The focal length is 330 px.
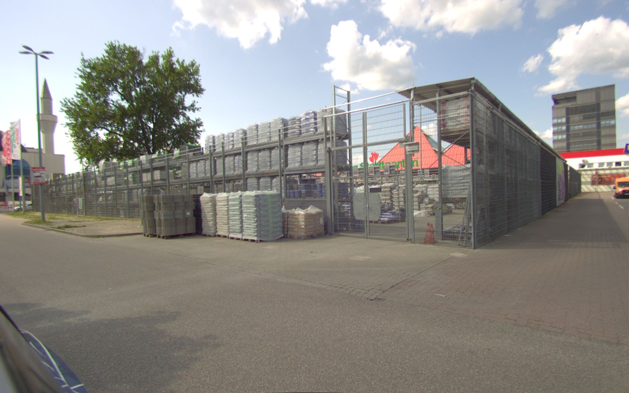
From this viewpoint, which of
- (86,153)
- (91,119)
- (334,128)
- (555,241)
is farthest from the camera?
(86,153)

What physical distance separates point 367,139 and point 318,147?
2.83 metres

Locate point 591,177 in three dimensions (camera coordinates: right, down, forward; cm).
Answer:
(6220, -385, 7201)

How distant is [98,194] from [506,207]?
30868 millimetres

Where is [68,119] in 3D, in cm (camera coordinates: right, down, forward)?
(-3187, -976, 4324)

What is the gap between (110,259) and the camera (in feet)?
28.6

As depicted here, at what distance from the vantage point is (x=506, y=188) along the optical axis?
37.9ft

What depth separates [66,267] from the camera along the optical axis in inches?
305

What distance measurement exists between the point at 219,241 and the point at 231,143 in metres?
7.05

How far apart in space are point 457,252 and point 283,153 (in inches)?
307

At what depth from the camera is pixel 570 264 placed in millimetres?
6474

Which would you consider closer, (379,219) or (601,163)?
(379,219)

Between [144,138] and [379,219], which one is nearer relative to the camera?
[379,219]

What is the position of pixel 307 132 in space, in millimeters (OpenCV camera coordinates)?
(-76, -2513, 13351)

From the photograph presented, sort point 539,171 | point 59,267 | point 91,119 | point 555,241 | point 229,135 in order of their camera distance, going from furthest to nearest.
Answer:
point 91,119, point 539,171, point 229,135, point 555,241, point 59,267

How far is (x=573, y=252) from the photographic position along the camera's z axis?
762 cm

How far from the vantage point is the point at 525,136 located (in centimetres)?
1510

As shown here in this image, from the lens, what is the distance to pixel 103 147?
40.9 meters

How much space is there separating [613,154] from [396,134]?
283ft

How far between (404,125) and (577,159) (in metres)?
86.0

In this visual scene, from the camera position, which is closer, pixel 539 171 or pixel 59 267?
pixel 59 267

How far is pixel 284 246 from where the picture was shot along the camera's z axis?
977cm

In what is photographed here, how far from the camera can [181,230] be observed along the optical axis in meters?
12.5
